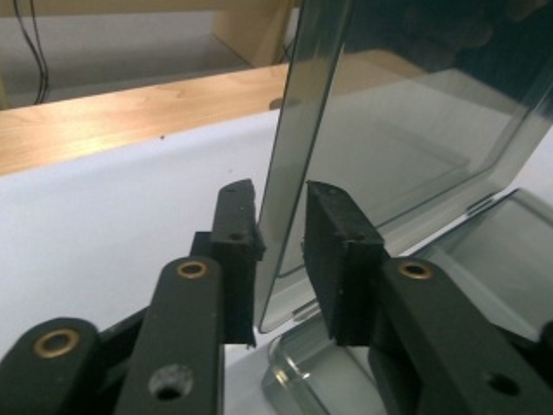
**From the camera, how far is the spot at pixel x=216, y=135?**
27.9 cm

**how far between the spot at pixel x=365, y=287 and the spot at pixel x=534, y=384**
3.6 cm

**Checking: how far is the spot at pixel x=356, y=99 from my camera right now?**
13.8 cm

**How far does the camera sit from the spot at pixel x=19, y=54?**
152.8 cm

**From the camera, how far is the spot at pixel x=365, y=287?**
8.4 cm

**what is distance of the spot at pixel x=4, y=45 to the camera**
154.8 cm

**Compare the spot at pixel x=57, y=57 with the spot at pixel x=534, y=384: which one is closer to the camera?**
The spot at pixel x=534, y=384

